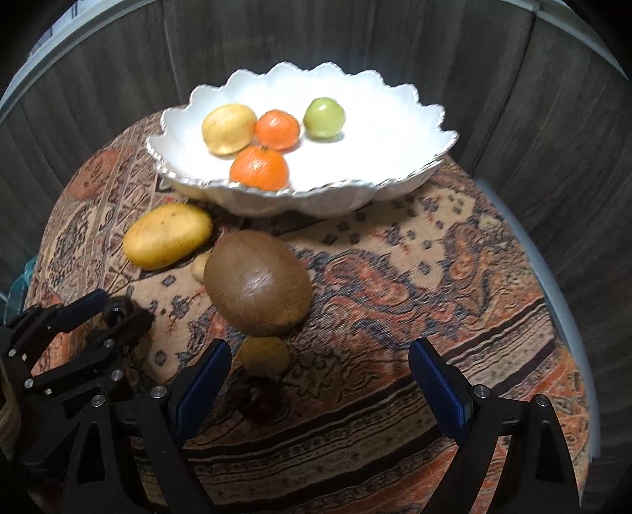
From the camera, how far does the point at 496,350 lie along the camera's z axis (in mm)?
136

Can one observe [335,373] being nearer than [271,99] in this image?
Yes

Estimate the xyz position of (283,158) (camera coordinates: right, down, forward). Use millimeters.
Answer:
(-28, -86, 171)

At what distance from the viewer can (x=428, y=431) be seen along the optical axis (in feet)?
0.375

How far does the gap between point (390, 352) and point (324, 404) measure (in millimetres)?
52

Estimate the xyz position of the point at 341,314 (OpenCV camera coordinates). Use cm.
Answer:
(1.4, 2.7, 15.4)

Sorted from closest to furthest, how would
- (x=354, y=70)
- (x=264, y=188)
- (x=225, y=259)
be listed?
(x=225, y=259) → (x=264, y=188) → (x=354, y=70)

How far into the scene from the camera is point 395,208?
0.653 ft

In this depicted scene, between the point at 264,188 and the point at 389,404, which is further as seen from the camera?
the point at 264,188

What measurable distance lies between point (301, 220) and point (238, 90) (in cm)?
21.7

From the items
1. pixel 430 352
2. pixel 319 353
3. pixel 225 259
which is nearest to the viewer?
pixel 430 352

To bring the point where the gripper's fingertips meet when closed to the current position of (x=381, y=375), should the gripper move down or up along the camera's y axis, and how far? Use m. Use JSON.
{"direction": "down", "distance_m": 0.026}

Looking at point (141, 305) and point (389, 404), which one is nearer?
point (389, 404)

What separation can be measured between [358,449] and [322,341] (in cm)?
7.1

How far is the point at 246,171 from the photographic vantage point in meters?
0.163

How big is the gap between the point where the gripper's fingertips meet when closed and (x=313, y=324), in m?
0.022

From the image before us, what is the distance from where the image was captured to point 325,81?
0.256 m

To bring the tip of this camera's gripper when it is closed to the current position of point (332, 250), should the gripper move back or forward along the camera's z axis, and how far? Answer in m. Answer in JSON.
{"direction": "forward", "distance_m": 0.048}

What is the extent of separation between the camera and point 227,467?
0.332 ft

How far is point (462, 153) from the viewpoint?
1.066 ft

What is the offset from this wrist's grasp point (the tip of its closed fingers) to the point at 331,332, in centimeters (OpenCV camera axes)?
(0.6, 0.1, 1.9)

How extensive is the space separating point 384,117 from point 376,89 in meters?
0.049

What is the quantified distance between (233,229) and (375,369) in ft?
0.481

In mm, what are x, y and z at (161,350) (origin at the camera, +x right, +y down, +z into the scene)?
(-107, 54, 134)

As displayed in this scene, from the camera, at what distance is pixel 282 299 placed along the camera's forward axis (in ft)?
0.366

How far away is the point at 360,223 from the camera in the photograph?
0.189 m
